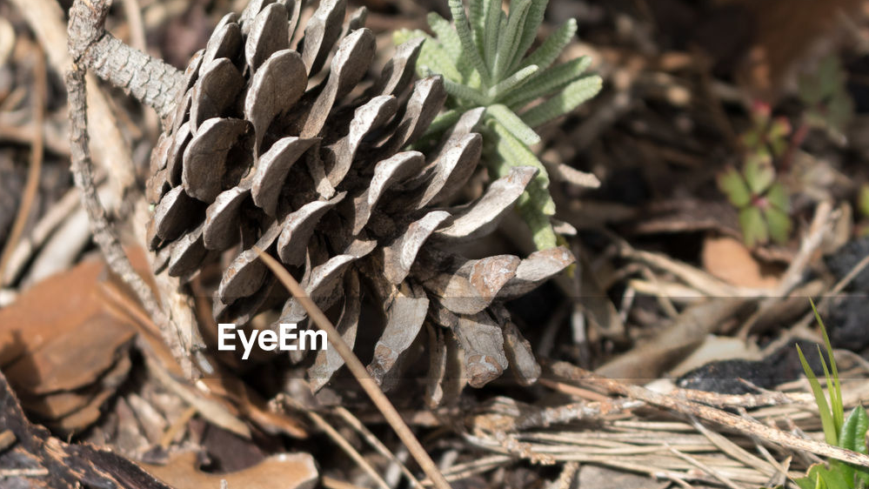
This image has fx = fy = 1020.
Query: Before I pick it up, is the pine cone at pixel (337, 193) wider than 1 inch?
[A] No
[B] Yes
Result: [B] Yes
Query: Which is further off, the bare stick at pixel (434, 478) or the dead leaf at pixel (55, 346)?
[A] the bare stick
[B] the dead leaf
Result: [B] the dead leaf
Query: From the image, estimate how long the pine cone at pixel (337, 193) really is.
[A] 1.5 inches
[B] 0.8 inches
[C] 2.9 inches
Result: [C] 2.9 inches
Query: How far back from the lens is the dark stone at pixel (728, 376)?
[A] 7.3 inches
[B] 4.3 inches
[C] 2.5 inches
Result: [A] 7.3 inches
